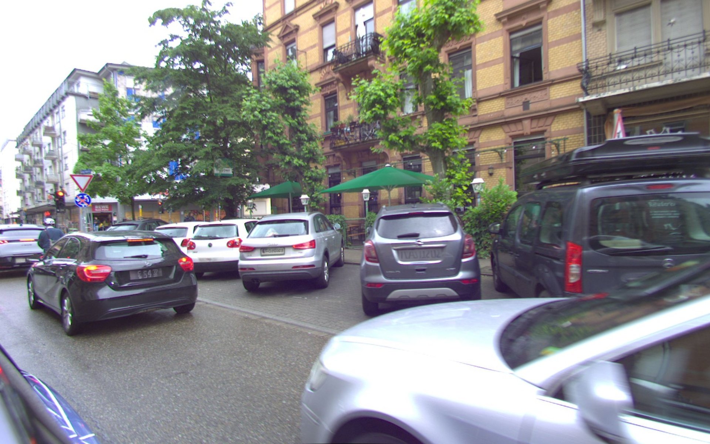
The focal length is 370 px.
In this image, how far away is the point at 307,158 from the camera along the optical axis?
51.0ft

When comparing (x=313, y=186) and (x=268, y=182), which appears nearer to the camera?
(x=313, y=186)

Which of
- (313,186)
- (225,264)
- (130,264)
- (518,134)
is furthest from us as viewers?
(313,186)

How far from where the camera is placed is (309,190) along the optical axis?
631 inches

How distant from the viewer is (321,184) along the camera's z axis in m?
16.6

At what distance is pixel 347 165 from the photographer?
719 inches

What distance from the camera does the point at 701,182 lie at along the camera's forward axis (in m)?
3.31

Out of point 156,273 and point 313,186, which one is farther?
point 313,186

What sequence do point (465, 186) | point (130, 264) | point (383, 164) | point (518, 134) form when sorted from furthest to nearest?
point (383, 164), point (518, 134), point (465, 186), point (130, 264)

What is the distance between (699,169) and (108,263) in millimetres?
6944

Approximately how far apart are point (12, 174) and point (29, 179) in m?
24.4

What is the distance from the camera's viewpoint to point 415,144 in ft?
38.8

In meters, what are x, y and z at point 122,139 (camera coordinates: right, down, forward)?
(-12.69, -4.40, 20.64)

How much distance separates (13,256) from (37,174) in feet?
173

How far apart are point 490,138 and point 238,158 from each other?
12.8 m

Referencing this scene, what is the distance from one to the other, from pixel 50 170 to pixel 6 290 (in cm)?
4773

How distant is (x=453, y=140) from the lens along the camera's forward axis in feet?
36.6

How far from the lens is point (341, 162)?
18.0 m

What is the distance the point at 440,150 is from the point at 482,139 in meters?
3.28

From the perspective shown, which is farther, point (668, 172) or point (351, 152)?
point (351, 152)

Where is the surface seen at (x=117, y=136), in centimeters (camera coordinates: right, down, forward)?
(-1437, -506, 2286)

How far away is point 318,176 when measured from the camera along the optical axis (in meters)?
16.1

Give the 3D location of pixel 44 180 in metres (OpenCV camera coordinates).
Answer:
(-41.47, -5.35, 50.17)
